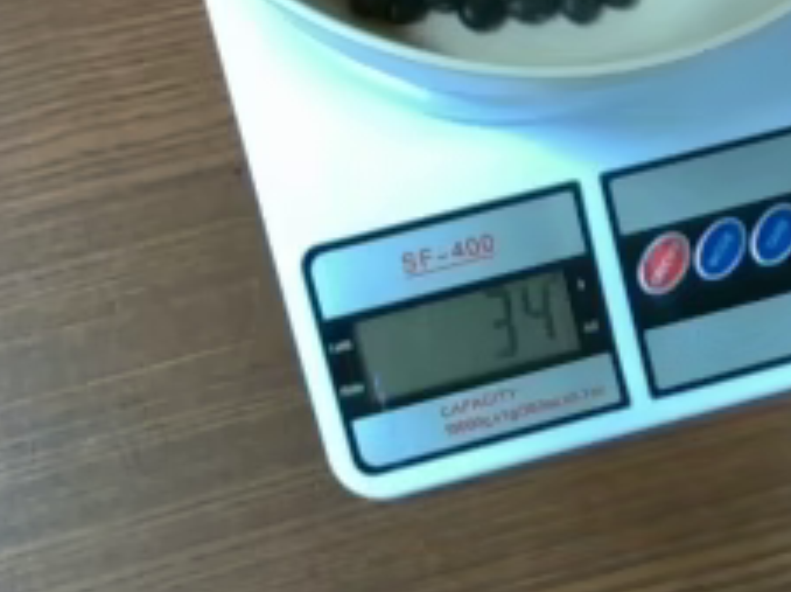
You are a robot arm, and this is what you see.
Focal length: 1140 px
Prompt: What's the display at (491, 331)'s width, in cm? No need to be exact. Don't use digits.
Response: Two centimetres.

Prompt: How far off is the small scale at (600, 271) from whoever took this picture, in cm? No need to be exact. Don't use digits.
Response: Twenty-seven centimetres.

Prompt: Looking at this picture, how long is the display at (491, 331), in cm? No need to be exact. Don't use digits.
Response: Five centimetres.

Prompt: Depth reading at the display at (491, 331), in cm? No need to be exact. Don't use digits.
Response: Twenty-seven centimetres.

